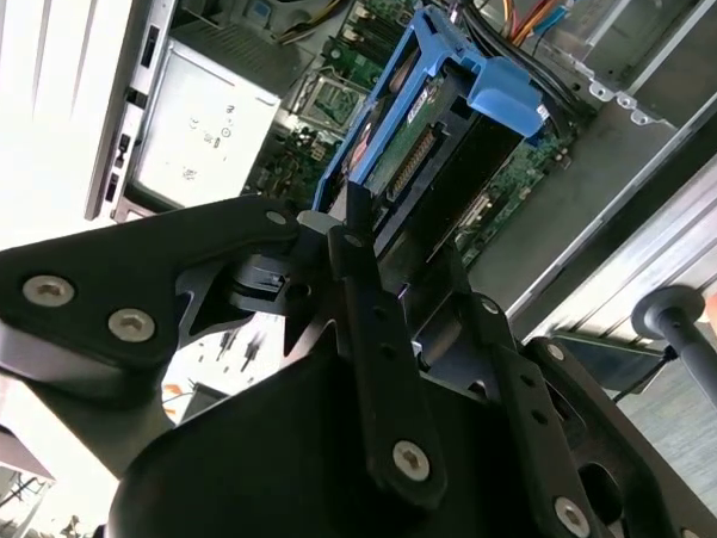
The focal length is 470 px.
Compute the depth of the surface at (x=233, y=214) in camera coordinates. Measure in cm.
~10.3 cm
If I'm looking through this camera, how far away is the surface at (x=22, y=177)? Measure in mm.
~539 mm
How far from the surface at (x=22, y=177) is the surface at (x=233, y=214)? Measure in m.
~0.576 m
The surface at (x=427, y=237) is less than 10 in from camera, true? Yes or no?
Yes
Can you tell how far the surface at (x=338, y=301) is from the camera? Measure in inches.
~3.7 in
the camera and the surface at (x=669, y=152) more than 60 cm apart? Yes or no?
No
